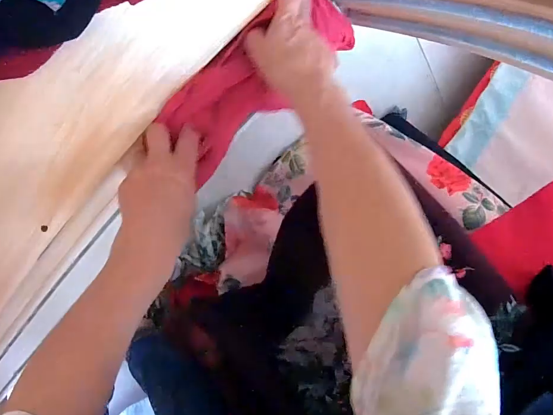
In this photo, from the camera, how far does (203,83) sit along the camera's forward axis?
0.34m

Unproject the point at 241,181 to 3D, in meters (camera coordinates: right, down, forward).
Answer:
(-0.056, -0.043, 0.595)

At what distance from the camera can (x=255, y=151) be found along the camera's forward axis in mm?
596

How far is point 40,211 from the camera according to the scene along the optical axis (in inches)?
12.74

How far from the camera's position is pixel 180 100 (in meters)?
0.33

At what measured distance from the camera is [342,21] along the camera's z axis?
15.34 inches

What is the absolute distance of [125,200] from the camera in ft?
0.99

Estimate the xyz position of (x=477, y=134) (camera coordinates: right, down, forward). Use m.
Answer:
(0.364, -0.125, 0.576)

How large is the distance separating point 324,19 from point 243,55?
113mm

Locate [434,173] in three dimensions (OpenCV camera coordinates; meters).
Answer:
(0.218, -0.045, 0.468)

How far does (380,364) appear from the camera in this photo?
182 mm

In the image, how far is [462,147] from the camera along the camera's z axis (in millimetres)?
589

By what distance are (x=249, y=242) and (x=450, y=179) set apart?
1.011ft

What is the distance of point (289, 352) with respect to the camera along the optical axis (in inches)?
14.95
